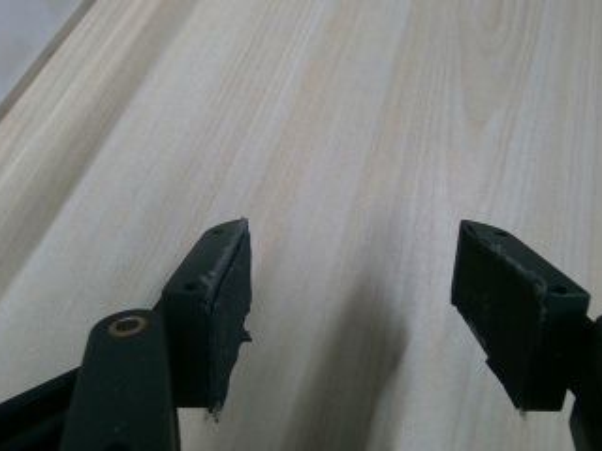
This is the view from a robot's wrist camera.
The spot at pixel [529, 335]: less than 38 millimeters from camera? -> No
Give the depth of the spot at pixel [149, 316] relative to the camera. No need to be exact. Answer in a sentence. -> From where the picture was taken, the spot at pixel [149, 316] is about 65 millimeters away.
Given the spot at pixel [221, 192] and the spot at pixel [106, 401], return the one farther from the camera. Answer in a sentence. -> Comparing how far the spot at pixel [221, 192] and the spot at pixel [106, 401] are from the camera, the farther is the spot at pixel [221, 192].
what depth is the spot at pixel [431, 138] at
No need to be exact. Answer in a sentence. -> The estimated depth of the spot at pixel [431, 138] from the camera is 146 millimeters.
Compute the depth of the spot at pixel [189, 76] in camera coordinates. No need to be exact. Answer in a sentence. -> From the lens, the spot at pixel [189, 76] is about 141 millimeters away.
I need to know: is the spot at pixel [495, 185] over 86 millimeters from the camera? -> Yes
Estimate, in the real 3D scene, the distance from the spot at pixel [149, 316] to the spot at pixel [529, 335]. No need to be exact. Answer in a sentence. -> A string stretched from the spot at pixel [149, 316] to the spot at pixel [529, 335] would measure 65 millimeters.
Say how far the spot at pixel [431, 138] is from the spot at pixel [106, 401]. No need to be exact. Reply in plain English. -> Straight-line distance, the spot at pixel [431, 138] to the spot at pixel [106, 401]: 131 millimeters.
